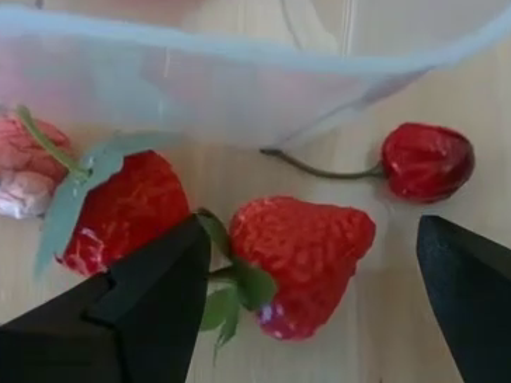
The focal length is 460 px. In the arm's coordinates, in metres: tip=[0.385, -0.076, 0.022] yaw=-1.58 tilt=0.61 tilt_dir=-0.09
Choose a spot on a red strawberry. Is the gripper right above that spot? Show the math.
Red strawberry: pixel (299, 254)
Going straight down, the gripper lands at: (316, 233)
Offset right in the picture ≈ -0.005 m
Offset up in the picture ≈ -0.005 m
Picture right, in the arm's axes = (cos(yaw), sin(yaw)) = (cos(-1.58), sin(-1.58)) = (-0.009, -1.000)
Picture up, in the arm's axes = (-sin(yaw), cos(yaw)) = (1.000, -0.009)
Move = offset right * picture right + offset up * picture up = -0.005 * (-0.009, -1.000) + (-0.005) * (1.000, -0.009) = (-0.005, 0.005) m
Target = tip + move = (0.385, -0.076) + (-0.005, 0.005) = (0.380, -0.071) m
Distance to move = sqrt((-0.005)^2 + 0.005^2) = 0.007 m
Lined up (within 0.02 m)? 0.007 < 0.02, so yes
